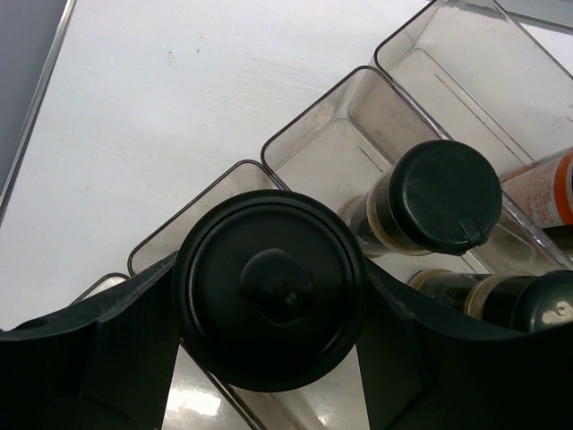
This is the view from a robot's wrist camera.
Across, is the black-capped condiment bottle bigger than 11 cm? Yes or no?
No
